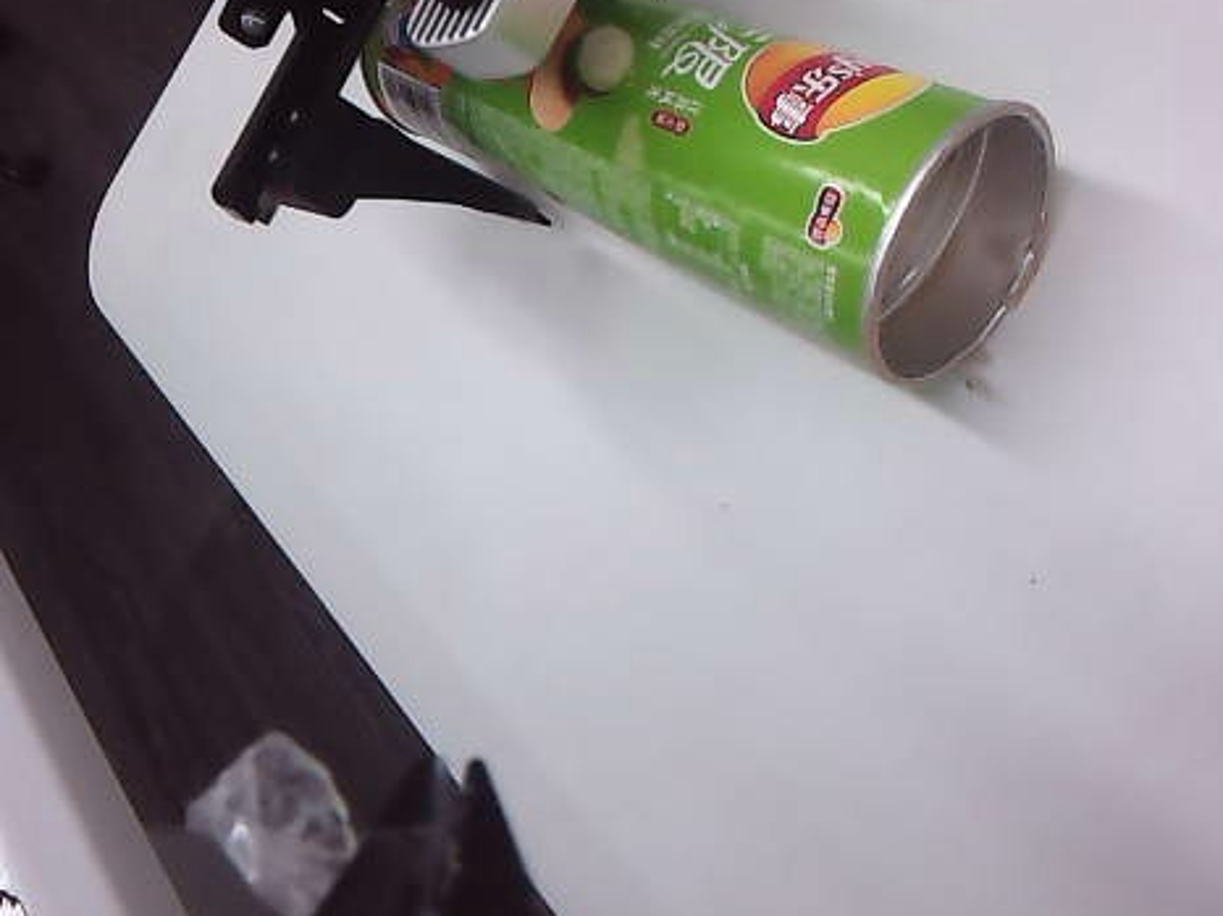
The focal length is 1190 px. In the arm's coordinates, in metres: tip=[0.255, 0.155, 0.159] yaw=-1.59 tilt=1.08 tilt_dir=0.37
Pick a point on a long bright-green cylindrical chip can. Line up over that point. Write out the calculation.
Long bright-green cylindrical chip can: pixel (717, 158)
Where the gripper would land: (1106, 822)
Offset right in the picture: about -0.047 m
Offset up in the picture: about 0.139 m
Picture right, in the arm's axes = (cos(yaw), sin(yaw)) = (cos(-1.59), sin(-1.59)) = (-0.019, -1.000)
Picture up, in the arm's axes = (-sin(yaw), cos(yaw)) = (1.000, -0.019)
Move = offset right * picture right + offset up * picture up = -0.047 * (-0.019, -1.000) + 0.139 * (1.000, -0.019) = (0.140, 0.044) m
New position = tip + move = (0.255, 0.155) + (0.140, 0.044) = (0.395, 0.199) m
Length of the move = sqrt(0.140^2 + 0.044^2) = 0.147 m
Lined up before the move (within 0.02 m)? 0.147 >= 0.02, so no
